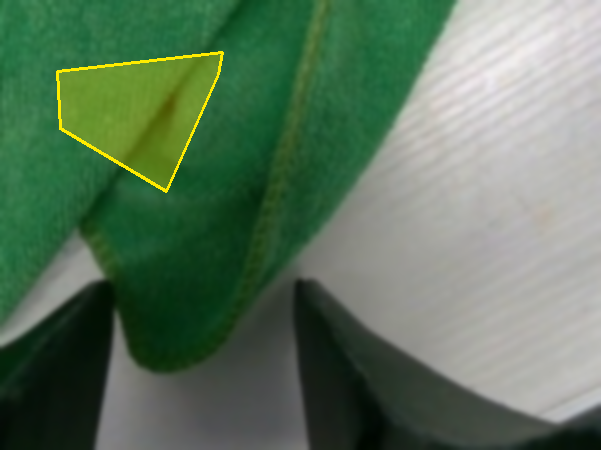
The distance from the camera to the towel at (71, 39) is 0.116 m.
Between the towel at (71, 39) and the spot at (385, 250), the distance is 0.086 m.
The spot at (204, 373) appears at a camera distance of 0.161 m.
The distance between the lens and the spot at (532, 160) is 0.150 m.
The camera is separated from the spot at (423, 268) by 0.156 m.
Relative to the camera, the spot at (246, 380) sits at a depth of 0.162 m.
